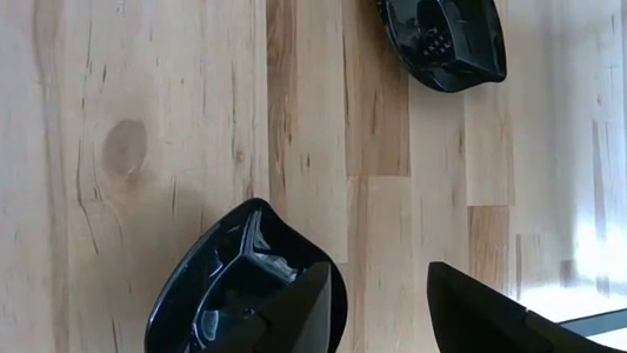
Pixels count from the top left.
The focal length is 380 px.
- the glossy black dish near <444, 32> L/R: right
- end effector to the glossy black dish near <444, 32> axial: 147 mm
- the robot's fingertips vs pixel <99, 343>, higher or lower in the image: higher
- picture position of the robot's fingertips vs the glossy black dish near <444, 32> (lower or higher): lower
